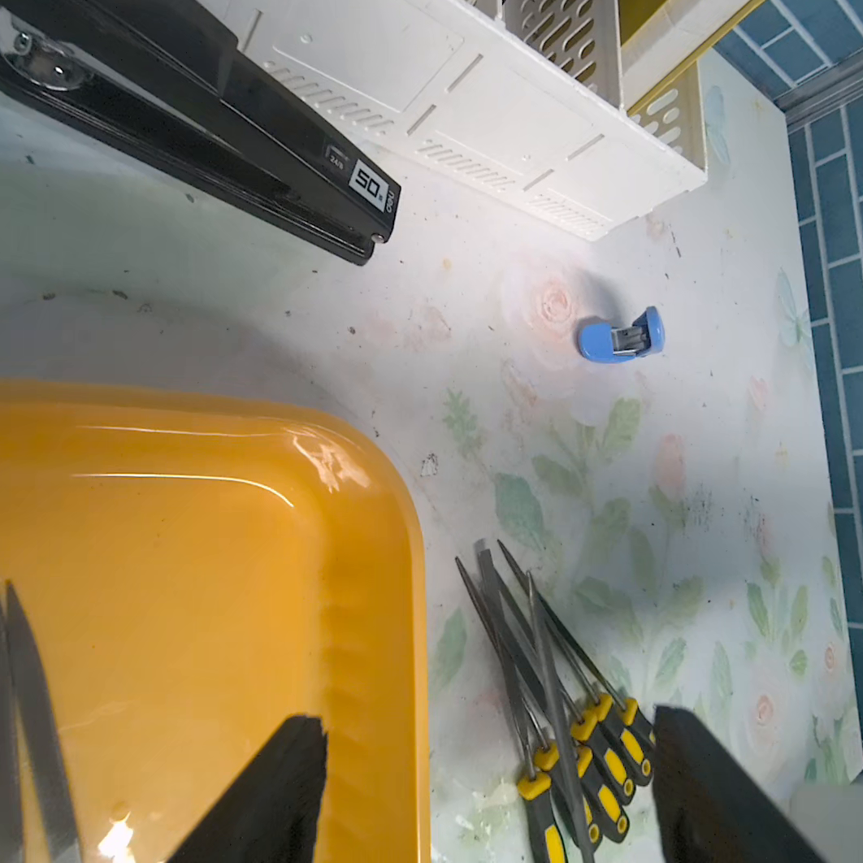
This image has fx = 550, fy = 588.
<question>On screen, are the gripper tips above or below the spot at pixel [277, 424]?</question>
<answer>The gripper tips appear below the spot at pixel [277, 424] in the shot.</answer>
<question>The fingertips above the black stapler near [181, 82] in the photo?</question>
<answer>No.</answer>
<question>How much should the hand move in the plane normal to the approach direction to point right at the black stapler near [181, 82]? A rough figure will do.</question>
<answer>Lining the jaws up with the black stapler near [181, 82] requires a translation of 10 centimetres to the left and 10 centimetres up.</answer>
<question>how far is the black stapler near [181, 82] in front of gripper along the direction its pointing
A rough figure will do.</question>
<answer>Moving straight along its axis, the tool tip reaches the level of the black stapler near [181, 82] after 14 centimetres.</answer>
